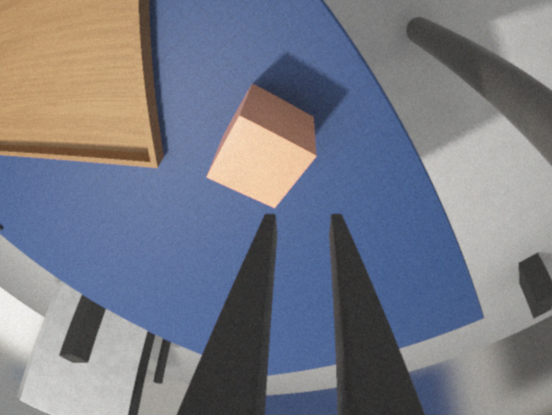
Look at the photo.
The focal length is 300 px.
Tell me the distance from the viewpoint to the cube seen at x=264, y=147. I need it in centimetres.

Approximately 16.1 centimetres

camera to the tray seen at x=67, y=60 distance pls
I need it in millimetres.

Approximately 166 millimetres

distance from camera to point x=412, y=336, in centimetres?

Approximately 48.2 centimetres

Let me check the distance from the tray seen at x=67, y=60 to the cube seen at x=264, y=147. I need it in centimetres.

Approximately 17.0 centimetres

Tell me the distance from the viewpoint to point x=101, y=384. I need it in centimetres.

Approximately 133.1 centimetres

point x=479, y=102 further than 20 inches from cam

Yes

